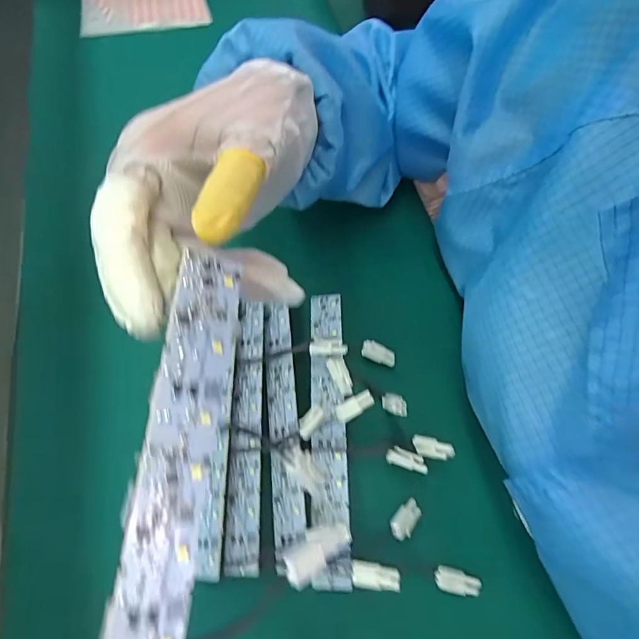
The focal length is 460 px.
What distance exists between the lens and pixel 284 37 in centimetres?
22.8

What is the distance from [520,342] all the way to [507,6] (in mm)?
185

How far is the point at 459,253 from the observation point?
354 mm

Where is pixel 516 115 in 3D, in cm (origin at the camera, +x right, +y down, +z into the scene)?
(11.9, -12.5, 27.1)

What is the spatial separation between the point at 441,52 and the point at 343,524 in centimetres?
31.3

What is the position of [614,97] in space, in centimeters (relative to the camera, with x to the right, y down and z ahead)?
(13.6, -10.4, 20.9)

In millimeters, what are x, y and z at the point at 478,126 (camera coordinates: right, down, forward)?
(101, -125, 284)

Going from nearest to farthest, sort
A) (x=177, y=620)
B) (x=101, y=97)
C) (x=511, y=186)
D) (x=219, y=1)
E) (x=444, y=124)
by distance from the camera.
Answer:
(x=177, y=620) → (x=511, y=186) → (x=444, y=124) → (x=219, y=1) → (x=101, y=97)

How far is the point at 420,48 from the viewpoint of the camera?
0.307 metres

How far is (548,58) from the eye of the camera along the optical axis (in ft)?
0.814

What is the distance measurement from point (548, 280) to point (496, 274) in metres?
0.028

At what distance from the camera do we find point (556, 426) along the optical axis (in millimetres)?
234

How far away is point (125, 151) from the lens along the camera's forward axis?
163 millimetres

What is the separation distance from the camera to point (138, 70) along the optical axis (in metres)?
0.636

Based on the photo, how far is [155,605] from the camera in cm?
14.4

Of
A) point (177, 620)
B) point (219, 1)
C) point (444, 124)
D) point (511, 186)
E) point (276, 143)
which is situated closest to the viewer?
point (177, 620)

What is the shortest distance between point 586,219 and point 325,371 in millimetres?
192

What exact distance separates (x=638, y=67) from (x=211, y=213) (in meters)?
0.202

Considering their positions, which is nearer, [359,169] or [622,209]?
[622,209]

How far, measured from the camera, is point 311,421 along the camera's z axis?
0.960 ft

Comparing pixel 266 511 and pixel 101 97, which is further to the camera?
pixel 101 97

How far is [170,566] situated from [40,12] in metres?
0.693

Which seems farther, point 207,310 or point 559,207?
point 559,207
